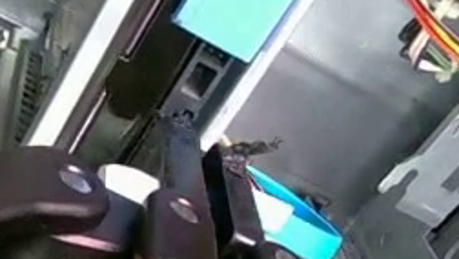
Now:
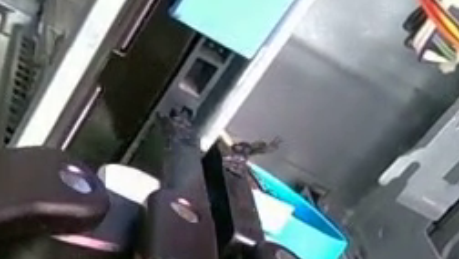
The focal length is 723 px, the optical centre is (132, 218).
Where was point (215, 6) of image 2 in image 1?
[214, 12]
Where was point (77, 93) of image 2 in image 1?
[83, 99]
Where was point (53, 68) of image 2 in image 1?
[60, 76]
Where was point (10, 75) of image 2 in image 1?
[18, 88]
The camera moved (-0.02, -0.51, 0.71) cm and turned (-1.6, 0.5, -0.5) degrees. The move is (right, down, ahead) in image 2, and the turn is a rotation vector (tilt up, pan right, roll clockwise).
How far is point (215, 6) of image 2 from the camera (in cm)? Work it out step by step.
Same point in image 1: (214, 12)
Lens distortion: small
Without the rotation = (214, 12) rotated by (1.6, -0.5, 0.5) degrees = (210, -9)
Parallax in y = -9 - 6 = -15 px
Pixels from centre = -9 - 218 = -227 px
Depth = (focal length · move down - pixels from centre · move ahead) / parallax = (723 · (-0.51) - (-227) · 0.71) / (-15) = (-368.73 - (-161.17)) / (-15) = -207.56 / (-15) = 13.8 cm
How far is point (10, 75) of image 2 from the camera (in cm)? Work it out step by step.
Same point in image 1: (18, 88)
Lens distortion: small
Without the rotation = (18, 88) rotated by (1.6, -0.5, 0.5) degrees = (12, 66)
Parallax in y = 66 - 75 = -9 px, too small to triangulate
Estimated depth ≈ 25.0 cm
